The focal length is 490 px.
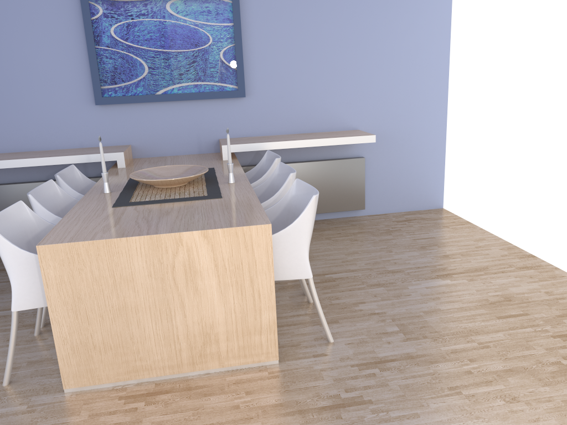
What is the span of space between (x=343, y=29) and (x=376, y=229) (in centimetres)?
179

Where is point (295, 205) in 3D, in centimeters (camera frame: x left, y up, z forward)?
(-7, 4, 281)

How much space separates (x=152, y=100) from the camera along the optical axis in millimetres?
4143

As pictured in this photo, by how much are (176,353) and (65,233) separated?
0.75 meters

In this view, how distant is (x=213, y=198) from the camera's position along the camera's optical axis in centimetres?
273

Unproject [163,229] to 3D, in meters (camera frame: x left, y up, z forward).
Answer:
(0.54, -0.08, 2.20)

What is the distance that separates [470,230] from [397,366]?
7.37ft

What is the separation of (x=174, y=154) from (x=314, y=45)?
156 cm

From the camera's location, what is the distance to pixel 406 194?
4.84 meters

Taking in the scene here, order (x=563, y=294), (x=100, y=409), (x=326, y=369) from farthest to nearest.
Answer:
(x=563, y=294)
(x=326, y=369)
(x=100, y=409)

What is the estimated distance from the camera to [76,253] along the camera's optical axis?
6.89 ft

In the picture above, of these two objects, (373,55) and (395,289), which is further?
(373,55)

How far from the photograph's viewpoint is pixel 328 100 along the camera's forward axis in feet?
14.7

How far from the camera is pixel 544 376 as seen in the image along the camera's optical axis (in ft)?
7.27

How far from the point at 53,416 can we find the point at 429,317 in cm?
196

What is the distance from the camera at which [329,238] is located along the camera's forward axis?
4195 mm

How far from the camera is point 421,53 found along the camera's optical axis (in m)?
4.50

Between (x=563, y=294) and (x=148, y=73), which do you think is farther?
(x=148, y=73)

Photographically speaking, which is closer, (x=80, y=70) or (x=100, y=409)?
(x=100, y=409)

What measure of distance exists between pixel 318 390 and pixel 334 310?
30.7 inches

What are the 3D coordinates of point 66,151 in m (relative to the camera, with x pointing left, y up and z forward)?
(1.78, 0.50, 4.04)

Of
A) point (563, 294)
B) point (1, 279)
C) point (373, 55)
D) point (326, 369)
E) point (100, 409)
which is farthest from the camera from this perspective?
point (373, 55)

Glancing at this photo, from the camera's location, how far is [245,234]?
221cm
